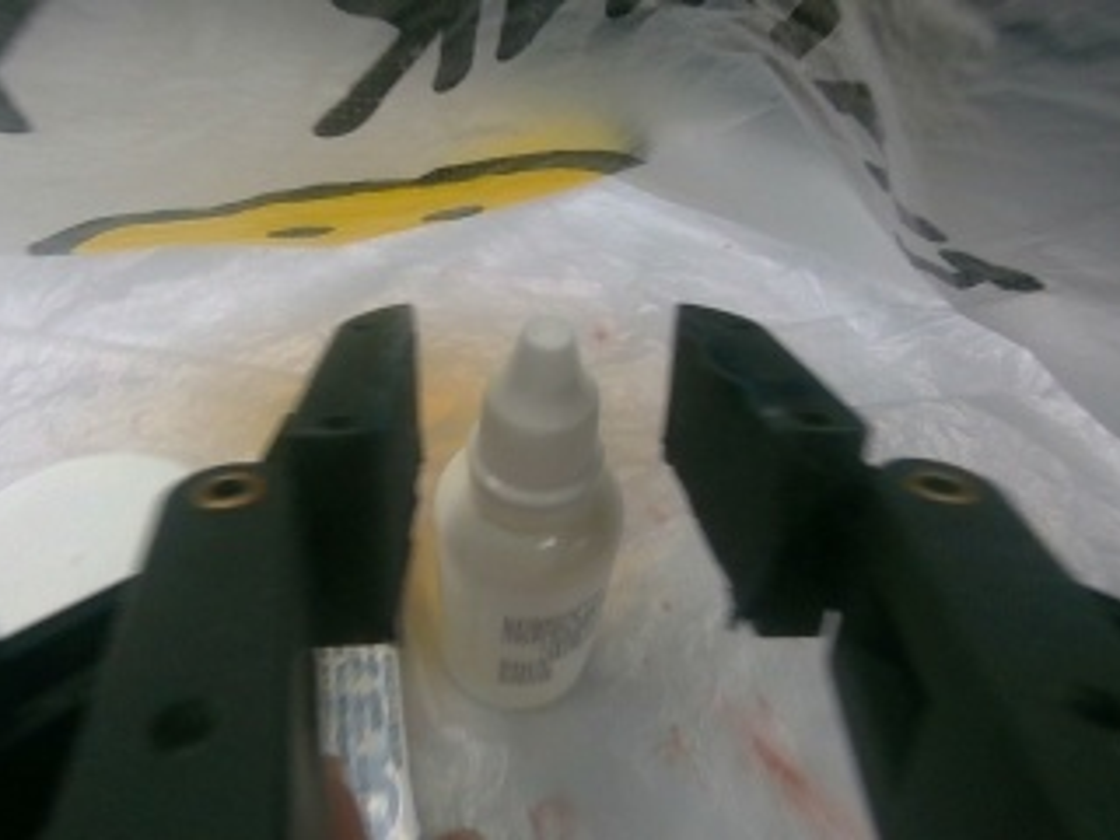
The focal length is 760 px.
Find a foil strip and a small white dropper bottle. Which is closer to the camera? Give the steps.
Foil strip: at (362, 736), depth: about 13.1 cm
Small white dropper bottle: at (526, 540), depth: about 10.7 cm
Comparison: 10.7 < 13.1
Closer to the camera: small white dropper bottle
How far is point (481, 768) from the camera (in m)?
0.14
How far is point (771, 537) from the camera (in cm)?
8.3
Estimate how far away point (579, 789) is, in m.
0.14
